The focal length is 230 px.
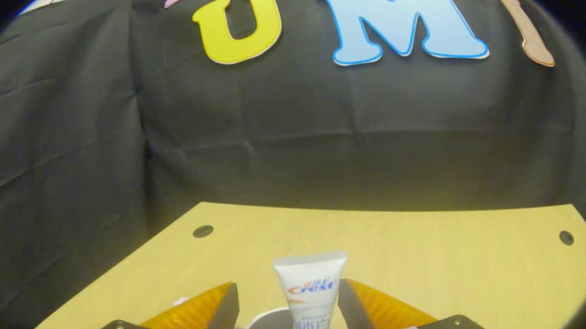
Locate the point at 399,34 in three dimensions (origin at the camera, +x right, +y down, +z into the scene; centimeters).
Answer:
(22.8, -32.6, 37.8)

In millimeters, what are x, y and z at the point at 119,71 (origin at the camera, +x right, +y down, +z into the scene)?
(-729, -489, 691)

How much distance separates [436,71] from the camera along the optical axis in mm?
365

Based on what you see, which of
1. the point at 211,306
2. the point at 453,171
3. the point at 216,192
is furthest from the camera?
the point at 216,192

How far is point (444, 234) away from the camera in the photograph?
0.322 m

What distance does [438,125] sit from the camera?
39.8cm

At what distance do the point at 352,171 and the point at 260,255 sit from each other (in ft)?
0.992

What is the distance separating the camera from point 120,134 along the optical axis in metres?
0.730

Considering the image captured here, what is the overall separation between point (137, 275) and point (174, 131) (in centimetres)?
57.6

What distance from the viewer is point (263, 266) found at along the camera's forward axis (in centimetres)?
32.7

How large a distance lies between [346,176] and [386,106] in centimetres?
20.9

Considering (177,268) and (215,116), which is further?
(215,116)

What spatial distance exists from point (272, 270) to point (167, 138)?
686 millimetres

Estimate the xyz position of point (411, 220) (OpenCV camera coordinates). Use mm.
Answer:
(232, 118, 390)

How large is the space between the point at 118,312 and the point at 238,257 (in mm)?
252

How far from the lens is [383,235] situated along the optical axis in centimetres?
36.4

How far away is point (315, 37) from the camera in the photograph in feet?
1.558

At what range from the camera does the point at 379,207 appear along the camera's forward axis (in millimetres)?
513

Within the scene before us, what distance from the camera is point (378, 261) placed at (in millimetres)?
300

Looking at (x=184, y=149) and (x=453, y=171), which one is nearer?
(x=453, y=171)

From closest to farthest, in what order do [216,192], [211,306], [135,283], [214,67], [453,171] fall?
[211,306] < [135,283] < [453,171] < [214,67] < [216,192]

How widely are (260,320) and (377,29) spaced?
0.600 m
